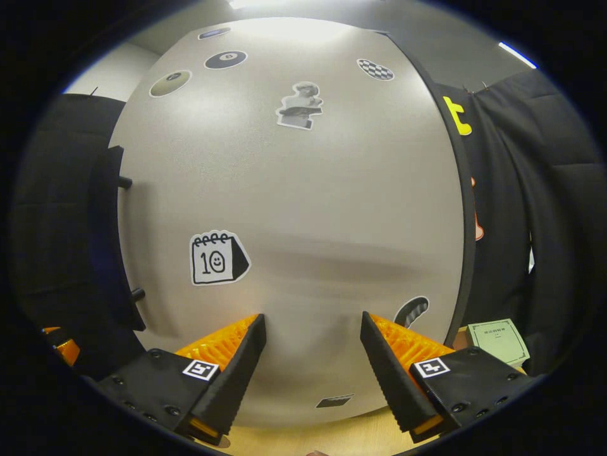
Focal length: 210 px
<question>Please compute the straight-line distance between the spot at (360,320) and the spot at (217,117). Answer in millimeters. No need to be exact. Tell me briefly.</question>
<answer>About 248 millimetres apart.</answer>
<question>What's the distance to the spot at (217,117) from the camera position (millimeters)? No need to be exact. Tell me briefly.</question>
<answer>About 149 millimetres from the camera.</answer>
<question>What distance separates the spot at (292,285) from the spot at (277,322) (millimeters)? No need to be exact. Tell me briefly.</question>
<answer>Estimated: 41 millimetres.</answer>
